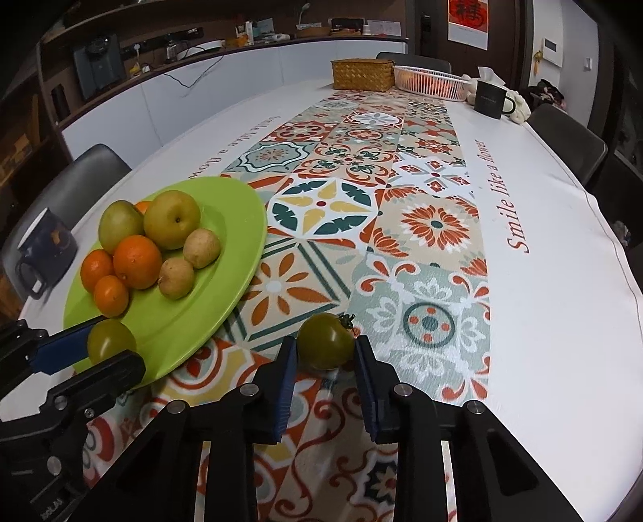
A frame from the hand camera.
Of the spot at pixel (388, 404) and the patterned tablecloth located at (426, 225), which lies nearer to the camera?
the spot at pixel (388, 404)
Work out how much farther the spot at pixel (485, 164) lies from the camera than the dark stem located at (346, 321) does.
around 14.4 cm
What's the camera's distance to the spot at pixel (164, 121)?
around 75.2 cm
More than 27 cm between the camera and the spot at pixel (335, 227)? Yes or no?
no
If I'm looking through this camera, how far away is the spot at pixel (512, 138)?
around 34.9 cm
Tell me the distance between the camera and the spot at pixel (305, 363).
around 11.9 cm
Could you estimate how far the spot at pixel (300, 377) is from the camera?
around 12.2 cm
